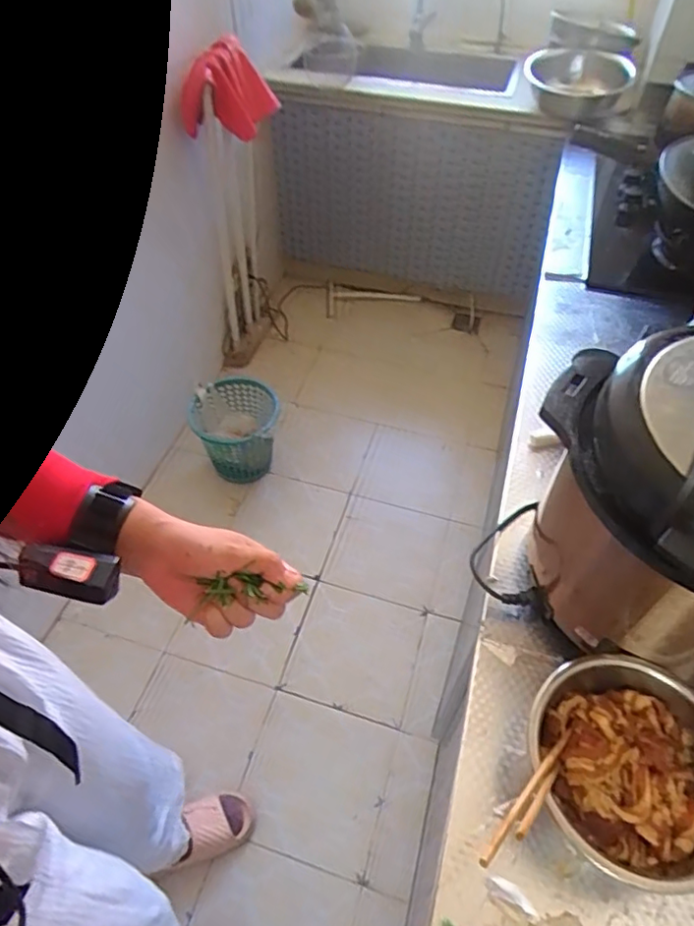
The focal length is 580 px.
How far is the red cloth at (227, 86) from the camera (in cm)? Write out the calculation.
Edges: (196, 57), (253, 140)
Physical size: about 26.0 cm
Size in pixels = sqrt((253 - 196)^2 + (140 - 57)^2) = 101 px
Depth = focal length * physical size / size in pixels = 580 * 26.0 / 101 = 149.3 cm
